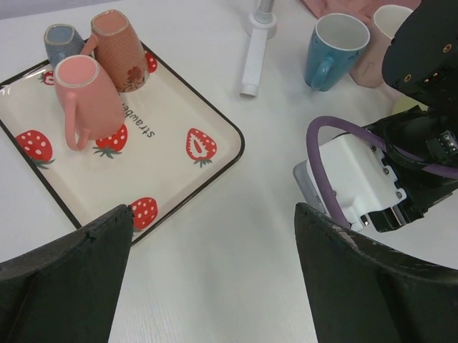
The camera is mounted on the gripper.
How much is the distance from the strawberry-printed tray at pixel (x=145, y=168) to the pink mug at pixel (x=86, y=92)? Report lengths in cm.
12.9 cm
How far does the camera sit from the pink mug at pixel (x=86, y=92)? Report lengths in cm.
39.1 cm
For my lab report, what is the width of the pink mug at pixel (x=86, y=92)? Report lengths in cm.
7.9 cm
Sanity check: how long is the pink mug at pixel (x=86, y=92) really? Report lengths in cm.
11.7 cm
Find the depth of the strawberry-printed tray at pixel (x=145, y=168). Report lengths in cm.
45.0 cm
